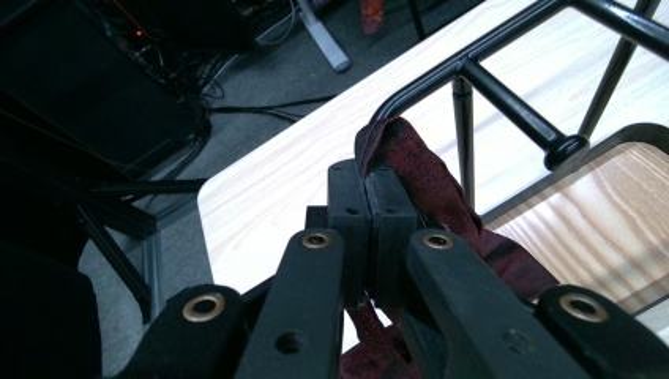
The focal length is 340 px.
Q: I'd like the distance from the camera to point (13, 146). Answer in a sentence.
A: Point (13, 146) appears at a camera distance of 91.5 cm.
Q: Quick one: depth of point (175, 92)? Answer in a sentence.
A: Point (175, 92) is at a depth of 142.5 cm.
Q: Okay, point (406, 289) versus point (79, 155): which one's closer to the camera? Answer in a sentence.
A: Between point (406, 289) and point (79, 155), the one closer to the camera is point (406, 289).
Q: the camera and point (388, 41) less than 82 cm apart? Reply YES or NO.
A: NO
